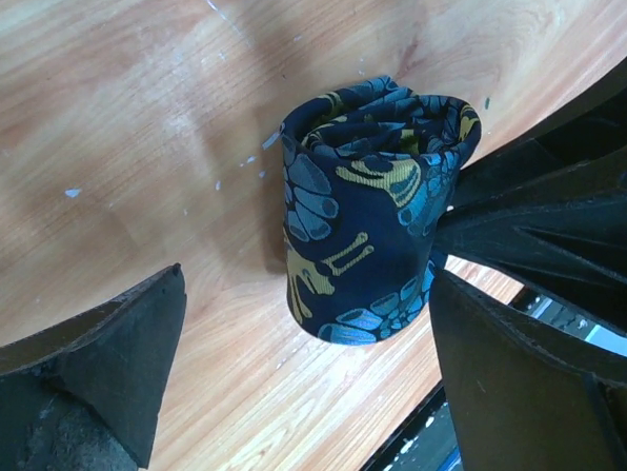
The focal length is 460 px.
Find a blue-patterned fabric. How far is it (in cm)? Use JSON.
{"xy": [379, 141], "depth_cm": 16.5}
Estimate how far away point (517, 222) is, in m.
0.15
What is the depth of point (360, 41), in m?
0.18
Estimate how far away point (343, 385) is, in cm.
24.3
